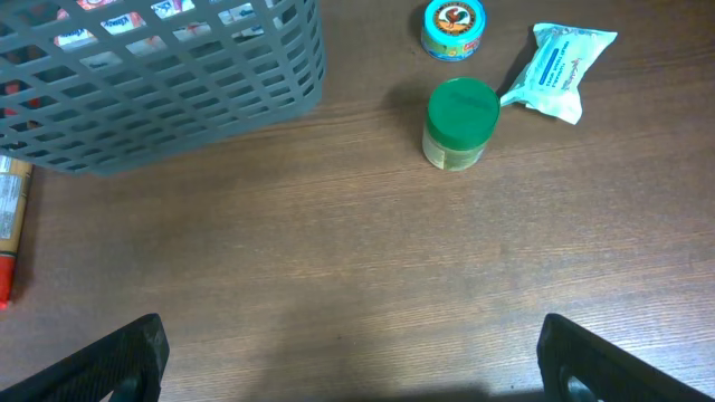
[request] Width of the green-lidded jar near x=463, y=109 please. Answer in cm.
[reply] Roughly 6.1 cm.
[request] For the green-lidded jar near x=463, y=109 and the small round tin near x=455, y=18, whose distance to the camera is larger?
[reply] The small round tin.
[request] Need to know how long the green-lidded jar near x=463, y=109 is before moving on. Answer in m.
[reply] Roughly 0.097 m.
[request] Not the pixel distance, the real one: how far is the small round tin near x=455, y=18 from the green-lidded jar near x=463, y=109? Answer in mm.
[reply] Roughly 161 mm.
